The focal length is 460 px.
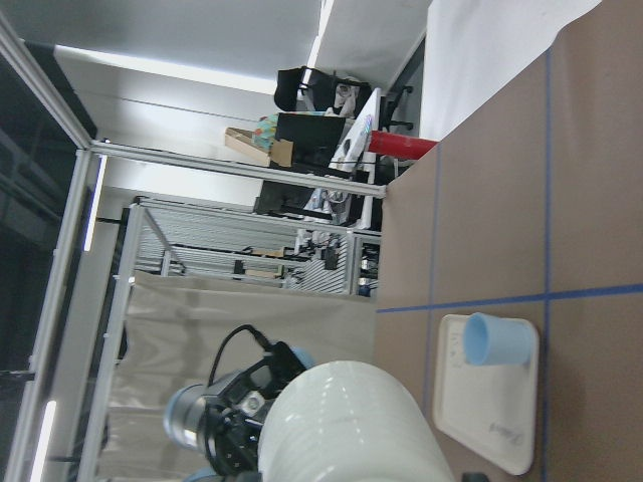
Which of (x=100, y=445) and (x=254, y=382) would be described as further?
(x=100, y=445)

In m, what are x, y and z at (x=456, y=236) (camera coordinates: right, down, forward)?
(0.283, -0.006, 0.982)

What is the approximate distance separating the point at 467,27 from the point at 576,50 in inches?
27.97

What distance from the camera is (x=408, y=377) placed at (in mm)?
1130

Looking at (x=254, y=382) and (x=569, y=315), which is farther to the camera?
(x=569, y=315)

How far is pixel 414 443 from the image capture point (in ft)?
0.460

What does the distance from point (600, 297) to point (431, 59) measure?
1184 mm

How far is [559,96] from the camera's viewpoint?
70.5 cm

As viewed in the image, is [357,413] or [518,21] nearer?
[357,413]

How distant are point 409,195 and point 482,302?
0.511 meters

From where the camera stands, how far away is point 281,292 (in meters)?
1.969

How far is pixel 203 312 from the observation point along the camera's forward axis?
1.901 m

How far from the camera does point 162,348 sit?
1.862 m

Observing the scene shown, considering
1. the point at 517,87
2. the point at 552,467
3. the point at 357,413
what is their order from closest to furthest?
1. the point at 357,413
2. the point at 552,467
3. the point at 517,87

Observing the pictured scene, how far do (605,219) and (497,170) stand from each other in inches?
11.47

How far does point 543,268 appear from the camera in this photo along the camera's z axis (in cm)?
69.0

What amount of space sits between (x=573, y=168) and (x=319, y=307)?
4.683 ft

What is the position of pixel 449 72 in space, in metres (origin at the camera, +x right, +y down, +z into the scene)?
(0.380, -0.501, 1.393)

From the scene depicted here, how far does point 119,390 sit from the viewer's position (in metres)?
1.790

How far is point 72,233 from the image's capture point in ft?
4.275

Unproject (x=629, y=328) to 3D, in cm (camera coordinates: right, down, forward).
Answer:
(34.9, 10.2, 52.6)

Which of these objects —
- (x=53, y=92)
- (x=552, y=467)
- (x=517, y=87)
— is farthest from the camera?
(x=53, y=92)

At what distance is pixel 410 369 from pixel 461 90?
0.765 m
